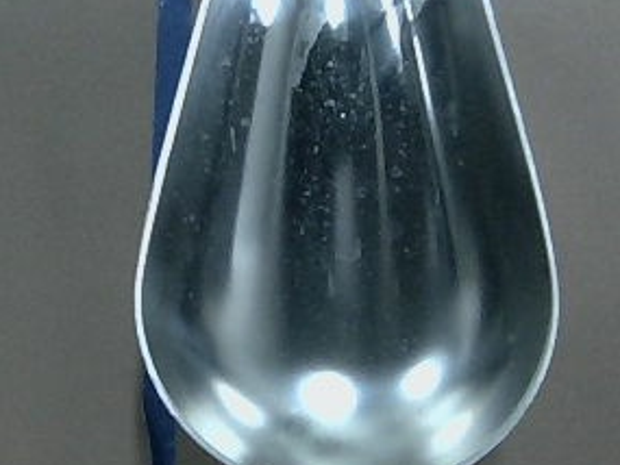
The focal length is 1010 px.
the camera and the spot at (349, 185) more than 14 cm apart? yep
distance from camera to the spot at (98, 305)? 28.0 cm
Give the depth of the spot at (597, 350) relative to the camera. 27.8 cm
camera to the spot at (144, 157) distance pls 28.5 cm
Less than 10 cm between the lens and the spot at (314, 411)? nope
